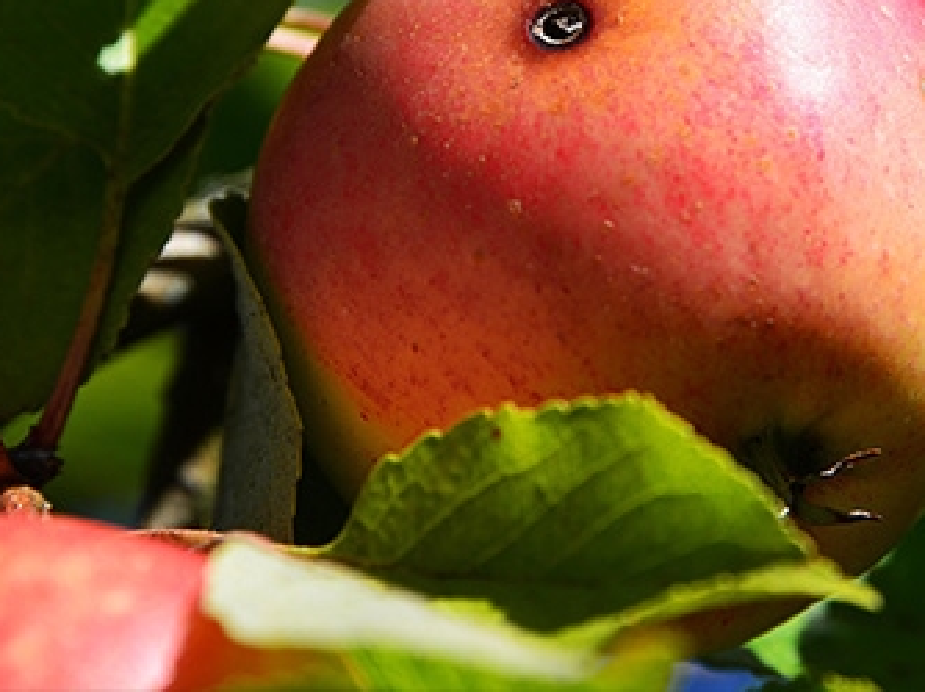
If you measured straight from the partially visible apple seen at 649,195 to the green leaf seen at 580,519 with a ruler, what would you get, in mm?
Around 30 millimeters
What is the distance between the camera and the partially visible apple seen at 649,195, in mm?
Around 307 millimeters
